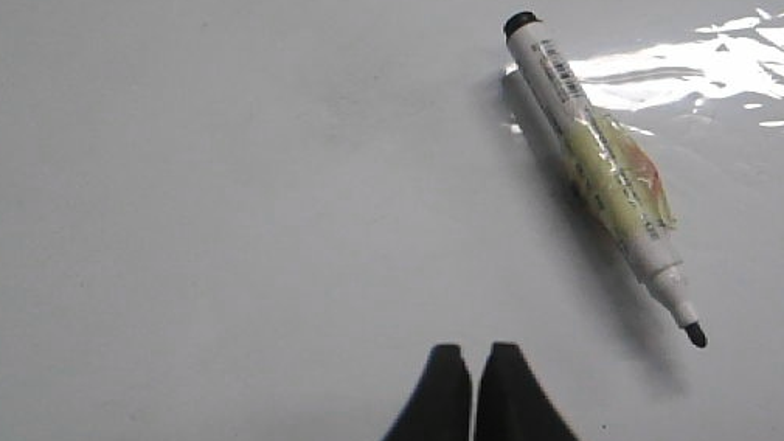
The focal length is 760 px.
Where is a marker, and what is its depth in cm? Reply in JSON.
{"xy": [609, 170], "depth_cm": 25.2}
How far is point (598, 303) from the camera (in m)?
0.262
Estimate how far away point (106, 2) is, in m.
0.310
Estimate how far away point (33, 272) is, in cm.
26.6
